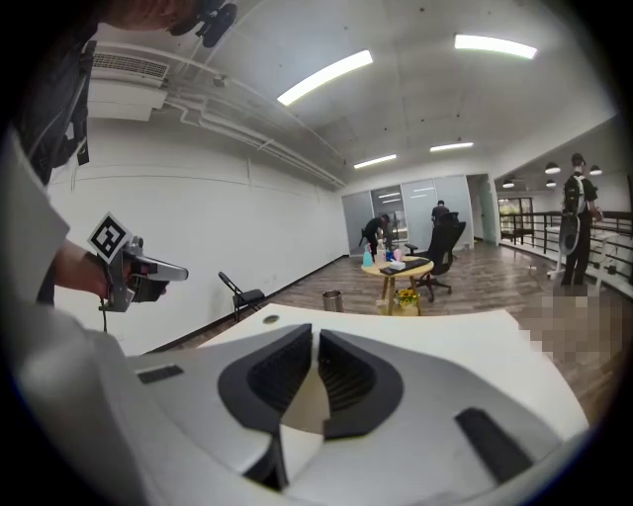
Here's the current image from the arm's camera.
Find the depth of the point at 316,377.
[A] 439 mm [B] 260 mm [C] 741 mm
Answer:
B
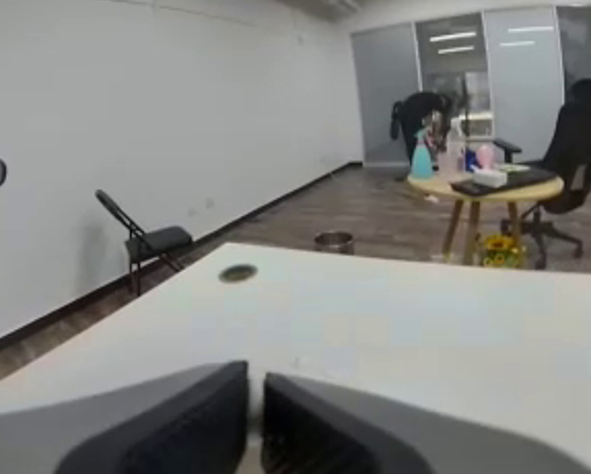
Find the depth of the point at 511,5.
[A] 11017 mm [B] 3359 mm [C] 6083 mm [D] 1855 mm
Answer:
B
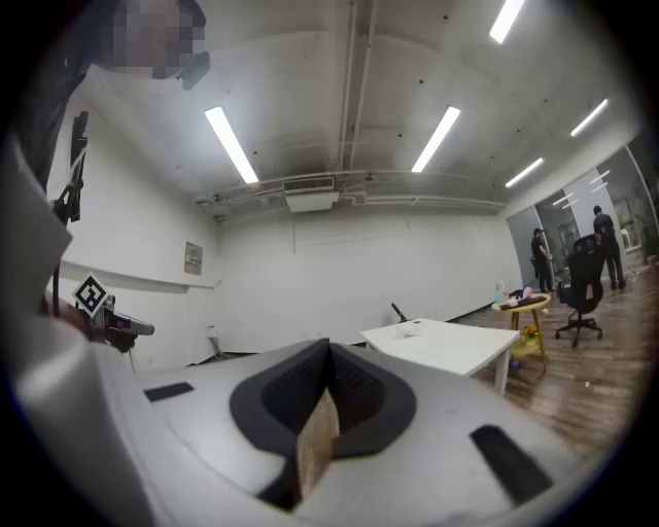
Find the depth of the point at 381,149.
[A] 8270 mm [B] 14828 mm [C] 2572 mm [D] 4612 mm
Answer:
C
